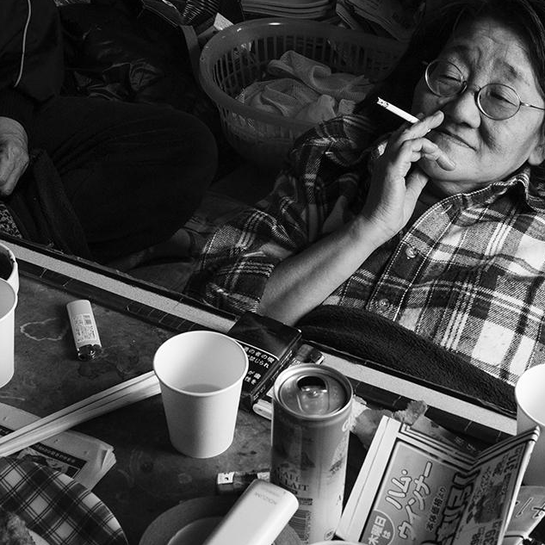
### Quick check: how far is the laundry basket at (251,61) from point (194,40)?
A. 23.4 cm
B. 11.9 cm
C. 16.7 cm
B. 11.9 cm

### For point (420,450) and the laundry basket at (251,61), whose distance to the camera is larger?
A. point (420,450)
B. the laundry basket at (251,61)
B. the laundry basket at (251,61)

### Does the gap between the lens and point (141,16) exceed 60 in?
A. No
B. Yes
B. Yes

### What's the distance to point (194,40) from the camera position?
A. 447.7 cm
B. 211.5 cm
B. 211.5 cm

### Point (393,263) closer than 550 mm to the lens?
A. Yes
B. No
B. No

